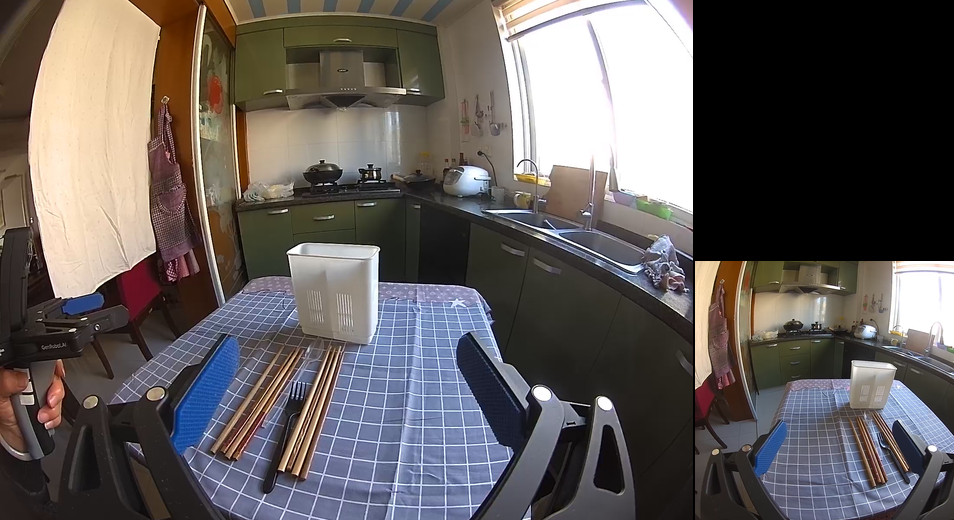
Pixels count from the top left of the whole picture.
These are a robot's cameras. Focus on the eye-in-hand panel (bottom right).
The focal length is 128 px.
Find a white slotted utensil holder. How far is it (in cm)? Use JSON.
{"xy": [871, 385], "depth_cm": 39.7}
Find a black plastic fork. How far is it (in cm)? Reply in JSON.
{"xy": [892, 455], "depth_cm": 26.7}
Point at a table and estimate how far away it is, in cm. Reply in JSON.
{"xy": [819, 437], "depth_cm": 32.2}
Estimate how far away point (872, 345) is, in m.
1.293
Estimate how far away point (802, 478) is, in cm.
20.9
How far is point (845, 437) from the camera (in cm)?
32.8
